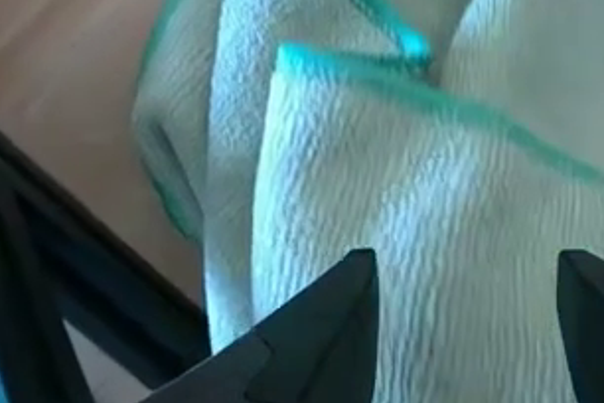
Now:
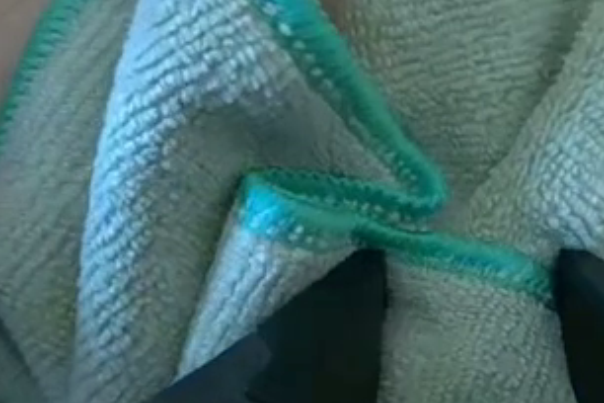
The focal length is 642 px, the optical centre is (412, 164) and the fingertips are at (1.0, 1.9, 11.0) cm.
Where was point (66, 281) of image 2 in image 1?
[198, 108]
